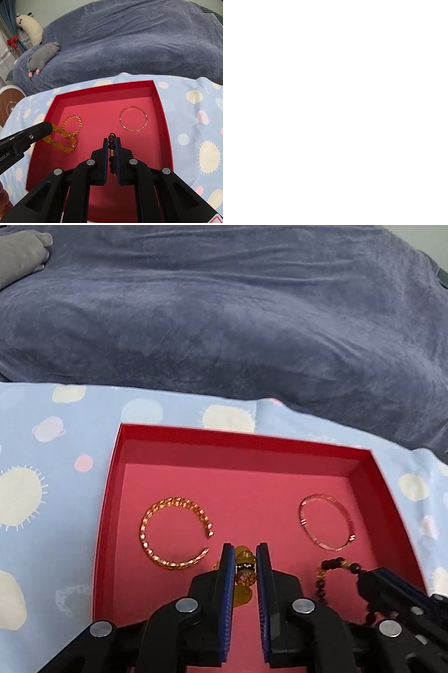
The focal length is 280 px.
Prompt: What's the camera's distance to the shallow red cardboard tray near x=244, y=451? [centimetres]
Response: roughly 24.6 centimetres

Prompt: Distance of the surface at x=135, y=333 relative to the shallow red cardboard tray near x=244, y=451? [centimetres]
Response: roughly 53.3 centimetres

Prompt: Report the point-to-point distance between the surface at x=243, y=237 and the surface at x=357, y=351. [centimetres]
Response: roughly 59.1 centimetres

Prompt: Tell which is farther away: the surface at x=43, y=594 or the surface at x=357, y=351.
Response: the surface at x=357, y=351

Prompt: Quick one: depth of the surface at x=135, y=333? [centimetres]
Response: roughly 62.8 centimetres

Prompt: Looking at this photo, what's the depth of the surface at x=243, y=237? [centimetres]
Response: roughly 81.4 centimetres

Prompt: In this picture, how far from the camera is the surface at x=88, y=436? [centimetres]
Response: roughly 25.9 centimetres

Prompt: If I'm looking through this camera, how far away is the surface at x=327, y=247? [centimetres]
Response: roughly 84.9 centimetres

